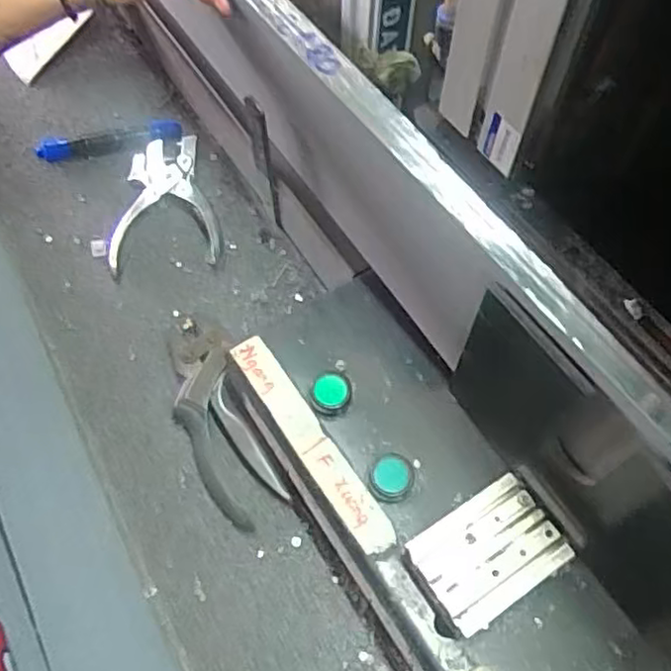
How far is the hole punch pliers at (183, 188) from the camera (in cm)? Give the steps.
Opposite edges: (194, 135), (114, 275)
Actual size parallel to the image plane ≈ 14.8 cm
Apparent size = sqrt((194 - 114)^2 + (275 - 135)^2) = 161 px
Focal length ≈ 660 px
Distance = focal length * actual size / apparent size = 660 * 14.8 / 161 = 60.7 cm
